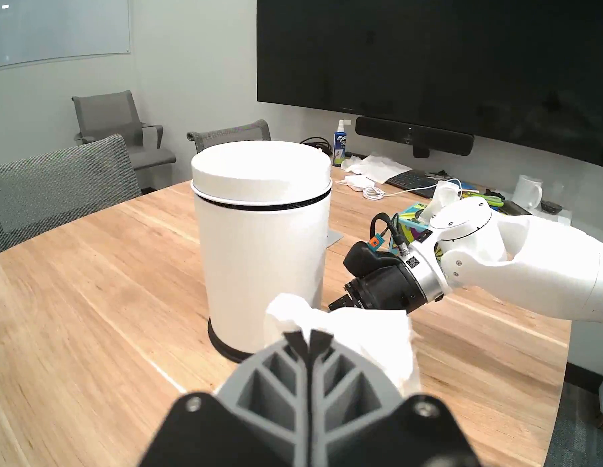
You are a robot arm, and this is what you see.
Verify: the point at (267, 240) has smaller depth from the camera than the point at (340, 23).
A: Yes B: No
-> A
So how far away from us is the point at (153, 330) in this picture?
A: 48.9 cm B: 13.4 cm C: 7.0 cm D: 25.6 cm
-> A
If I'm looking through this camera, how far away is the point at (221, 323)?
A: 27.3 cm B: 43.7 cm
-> B
